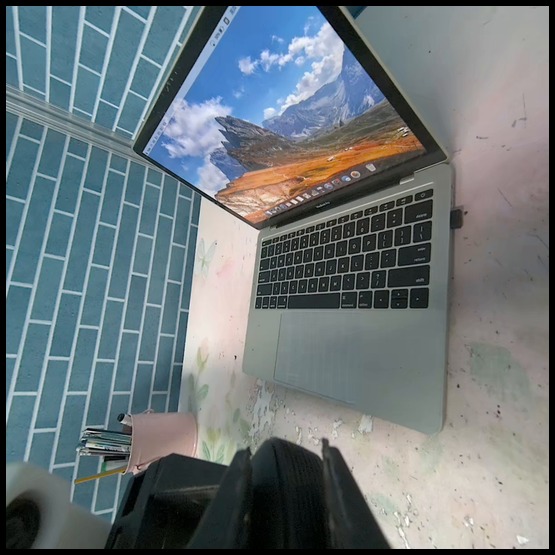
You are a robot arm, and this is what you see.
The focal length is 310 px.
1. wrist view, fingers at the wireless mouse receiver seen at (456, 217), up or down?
Up.
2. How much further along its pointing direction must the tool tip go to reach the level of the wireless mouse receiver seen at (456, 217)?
Around 19.3 centimeters to go.
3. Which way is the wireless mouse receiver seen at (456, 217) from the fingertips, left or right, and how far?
Around 14.6 centimeters right.
